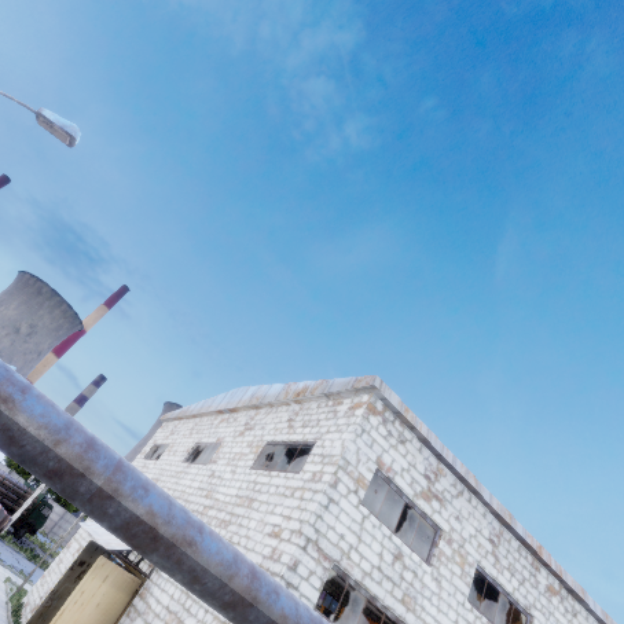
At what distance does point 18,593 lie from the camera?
71.1ft

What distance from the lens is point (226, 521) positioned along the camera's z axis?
12650 mm

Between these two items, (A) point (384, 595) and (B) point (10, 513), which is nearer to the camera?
(A) point (384, 595)

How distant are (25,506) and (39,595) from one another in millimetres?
20091

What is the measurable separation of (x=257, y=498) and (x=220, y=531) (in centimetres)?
148

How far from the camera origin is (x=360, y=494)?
11.1 metres

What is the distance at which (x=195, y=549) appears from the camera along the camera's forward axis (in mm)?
4319

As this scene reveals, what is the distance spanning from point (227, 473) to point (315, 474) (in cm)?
495

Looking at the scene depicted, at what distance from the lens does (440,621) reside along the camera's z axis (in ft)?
38.0

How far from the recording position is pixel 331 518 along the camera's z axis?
1047cm

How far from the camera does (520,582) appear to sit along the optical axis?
13.8 metres

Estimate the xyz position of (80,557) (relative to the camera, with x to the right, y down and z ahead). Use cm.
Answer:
(-836, 887, 1531)

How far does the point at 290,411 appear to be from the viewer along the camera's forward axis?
49.4 ft

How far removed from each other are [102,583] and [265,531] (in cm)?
513

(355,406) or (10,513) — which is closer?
(355,406)

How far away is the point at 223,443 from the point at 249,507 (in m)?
5.25

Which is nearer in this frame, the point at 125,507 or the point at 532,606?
the point at 125,507

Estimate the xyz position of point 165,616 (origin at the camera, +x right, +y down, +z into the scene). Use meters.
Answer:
(-3.84, 7.96, 11.24)

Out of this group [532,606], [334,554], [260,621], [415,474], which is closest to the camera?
[260,621]

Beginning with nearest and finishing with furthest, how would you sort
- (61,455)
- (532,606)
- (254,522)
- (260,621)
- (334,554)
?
(61,455) < (260,621) < (334,554) < (254,522) < (532,606)

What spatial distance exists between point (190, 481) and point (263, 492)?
5641mm

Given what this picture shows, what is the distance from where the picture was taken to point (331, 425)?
12509mm

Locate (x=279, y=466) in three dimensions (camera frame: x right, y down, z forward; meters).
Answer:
(-1.69, 7.75, 21.77)
